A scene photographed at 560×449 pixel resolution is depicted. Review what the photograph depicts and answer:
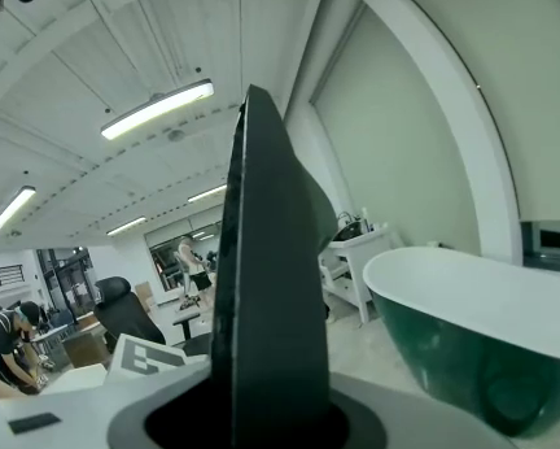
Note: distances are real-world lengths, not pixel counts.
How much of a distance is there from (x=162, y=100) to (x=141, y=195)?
303.3 cm

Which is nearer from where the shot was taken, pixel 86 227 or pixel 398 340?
pixel 398 340

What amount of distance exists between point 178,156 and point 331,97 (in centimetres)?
253.7

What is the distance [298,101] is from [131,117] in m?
2.056

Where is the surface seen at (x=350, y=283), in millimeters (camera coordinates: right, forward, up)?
(665, 1727, -525)

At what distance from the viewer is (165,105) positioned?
1.572 meters

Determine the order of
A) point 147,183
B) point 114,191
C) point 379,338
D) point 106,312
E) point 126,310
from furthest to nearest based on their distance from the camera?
point 147,183, point 114,191, point 379,338, point 126,310, point 106,312

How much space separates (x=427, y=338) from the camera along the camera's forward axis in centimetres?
65.4

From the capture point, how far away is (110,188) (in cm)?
284.6

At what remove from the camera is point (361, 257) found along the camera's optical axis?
164.5 centimetres

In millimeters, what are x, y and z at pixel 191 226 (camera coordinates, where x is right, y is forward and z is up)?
(-2504, 5212, 2)

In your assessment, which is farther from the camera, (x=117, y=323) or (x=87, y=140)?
(x=87, y=140)

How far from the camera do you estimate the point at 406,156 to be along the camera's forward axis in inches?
59.43

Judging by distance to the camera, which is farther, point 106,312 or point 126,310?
point 126,310

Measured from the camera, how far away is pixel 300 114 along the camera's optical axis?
8.799ft

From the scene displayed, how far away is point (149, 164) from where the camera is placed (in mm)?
2879

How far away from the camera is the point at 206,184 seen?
4466 mm

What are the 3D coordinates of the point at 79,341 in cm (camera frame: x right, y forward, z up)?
(-208.3, 115.9, -113.8)

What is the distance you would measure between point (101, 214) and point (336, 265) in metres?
4.934

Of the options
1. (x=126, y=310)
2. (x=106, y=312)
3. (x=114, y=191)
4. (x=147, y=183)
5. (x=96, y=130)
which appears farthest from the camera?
(x=147, y=183)

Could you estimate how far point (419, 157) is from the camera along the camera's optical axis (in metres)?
1.390

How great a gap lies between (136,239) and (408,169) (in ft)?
20.597

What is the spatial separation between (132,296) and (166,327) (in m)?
2.677
